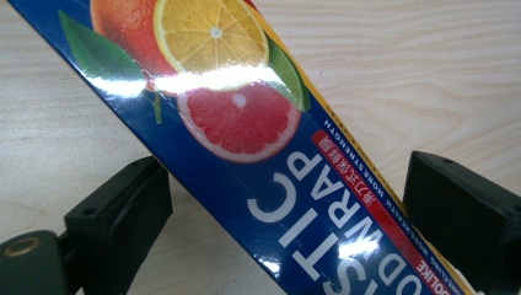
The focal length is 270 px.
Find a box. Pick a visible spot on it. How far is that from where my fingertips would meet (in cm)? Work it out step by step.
Where the fingertips would meet: at (283, 165), depth ~ 11.4 cm
Box: at (246, 123), depth ~ 7.7 cm
Ahead = object depth - fingertip depth = 7.7 - 11.4 = -3.7 cm
Right of the fingertips ~ -1.4 cm
Down from the fingertips ~ -1.4 cm
Straight-line distance = sqrt(ahead**2 + right**2 + down**2) = sqrt((-3.7)**2 + (-1.4)**2 + (-1.4)**2) = 4.2 cm
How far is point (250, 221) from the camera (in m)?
0.076
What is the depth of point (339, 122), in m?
0.088
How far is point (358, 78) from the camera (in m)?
0.155
